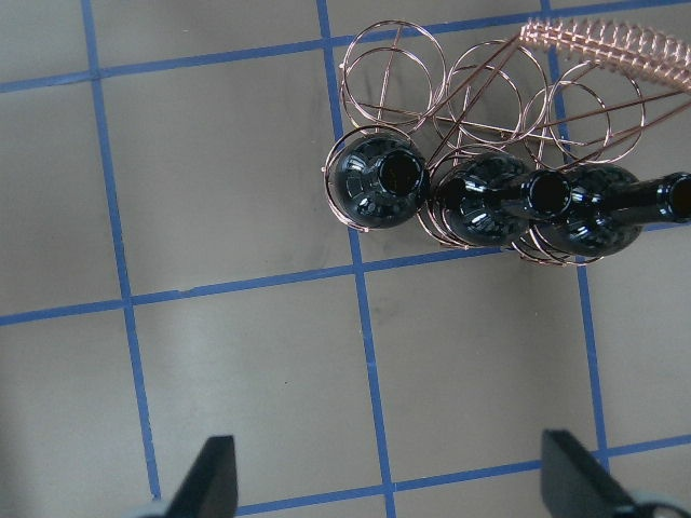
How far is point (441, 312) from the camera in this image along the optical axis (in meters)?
0.531

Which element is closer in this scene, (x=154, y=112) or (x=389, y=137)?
(x=389, y=137)

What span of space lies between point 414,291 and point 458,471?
0.200 meters

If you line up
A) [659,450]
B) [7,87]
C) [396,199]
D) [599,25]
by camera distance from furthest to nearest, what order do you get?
[659,450] → [7,87] → [396,199] → [599,25]

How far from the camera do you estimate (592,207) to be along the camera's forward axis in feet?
1.161

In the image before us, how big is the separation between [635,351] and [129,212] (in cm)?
55.9

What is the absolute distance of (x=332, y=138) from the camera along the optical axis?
52.3 centimetres

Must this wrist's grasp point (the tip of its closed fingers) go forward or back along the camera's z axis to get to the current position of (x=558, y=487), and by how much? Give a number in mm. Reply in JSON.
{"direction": "back", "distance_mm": 26}

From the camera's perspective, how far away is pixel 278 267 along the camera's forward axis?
20.64 inches

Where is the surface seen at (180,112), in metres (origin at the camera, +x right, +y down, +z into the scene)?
(-0.177, -0.148, 0.516)

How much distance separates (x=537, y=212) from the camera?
0.282 meters

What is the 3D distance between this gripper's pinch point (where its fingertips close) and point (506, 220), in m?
0.235

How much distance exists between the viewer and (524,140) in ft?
1.728

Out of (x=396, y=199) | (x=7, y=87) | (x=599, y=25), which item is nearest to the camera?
(x=599, y=25)

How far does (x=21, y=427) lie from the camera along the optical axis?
1.709 ft

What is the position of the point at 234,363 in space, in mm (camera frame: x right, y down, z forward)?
(-123, 113, 526)

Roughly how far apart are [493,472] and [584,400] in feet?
0.410

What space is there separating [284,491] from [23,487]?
0.276 m

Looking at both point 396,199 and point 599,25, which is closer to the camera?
point 599,25

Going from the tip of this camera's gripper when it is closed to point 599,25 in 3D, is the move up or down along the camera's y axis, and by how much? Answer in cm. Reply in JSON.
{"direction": "up", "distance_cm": 15.6}

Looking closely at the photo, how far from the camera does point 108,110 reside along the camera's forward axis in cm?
51.4

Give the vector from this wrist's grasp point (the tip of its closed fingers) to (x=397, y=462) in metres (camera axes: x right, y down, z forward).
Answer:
(0.038, 0.161, 0.375)

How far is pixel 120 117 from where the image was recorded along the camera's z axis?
0.514m

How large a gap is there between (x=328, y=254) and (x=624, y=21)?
1.319ft

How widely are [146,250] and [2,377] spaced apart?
201 mm

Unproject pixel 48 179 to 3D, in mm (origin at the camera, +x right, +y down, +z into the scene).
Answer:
(-314, -79, 514)
